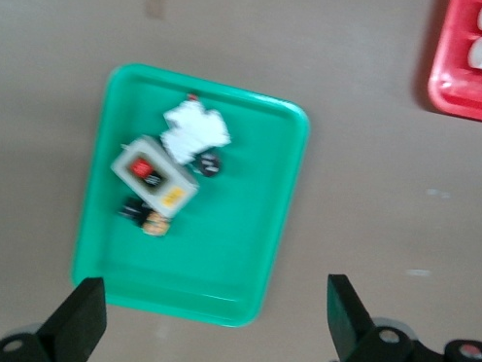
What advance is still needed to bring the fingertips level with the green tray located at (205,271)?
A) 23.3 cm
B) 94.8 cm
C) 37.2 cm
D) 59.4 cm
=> C) 37.2 cm
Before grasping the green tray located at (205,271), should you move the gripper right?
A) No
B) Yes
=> A) No
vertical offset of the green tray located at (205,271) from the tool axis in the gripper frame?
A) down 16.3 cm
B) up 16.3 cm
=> A) down 16.3 cm
